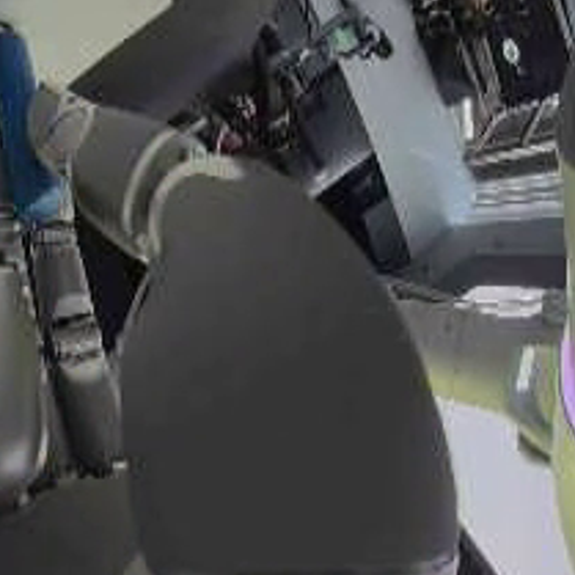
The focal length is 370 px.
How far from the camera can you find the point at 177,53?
288 millimetres

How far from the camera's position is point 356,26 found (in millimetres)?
1327

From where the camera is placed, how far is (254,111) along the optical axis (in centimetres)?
60.6

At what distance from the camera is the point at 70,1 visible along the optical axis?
110 millimetres

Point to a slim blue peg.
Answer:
[12,125]

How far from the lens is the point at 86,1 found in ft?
0.40

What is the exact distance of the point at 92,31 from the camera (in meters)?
0.15

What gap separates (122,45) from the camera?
19.1cm
